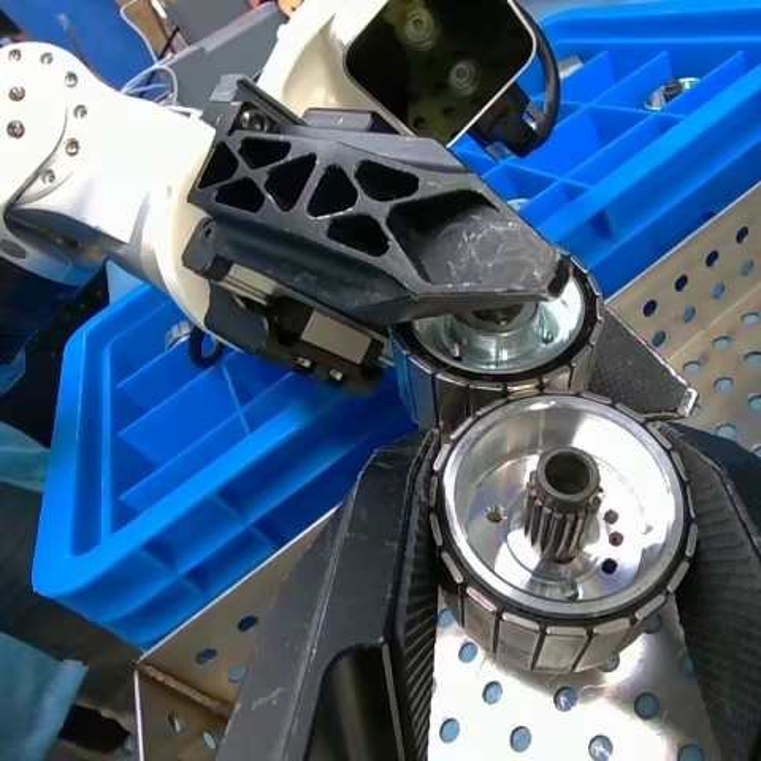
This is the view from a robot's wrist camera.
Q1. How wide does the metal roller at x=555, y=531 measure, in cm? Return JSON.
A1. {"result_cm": 3}

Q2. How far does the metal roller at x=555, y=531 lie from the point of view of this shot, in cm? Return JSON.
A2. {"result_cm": 8}

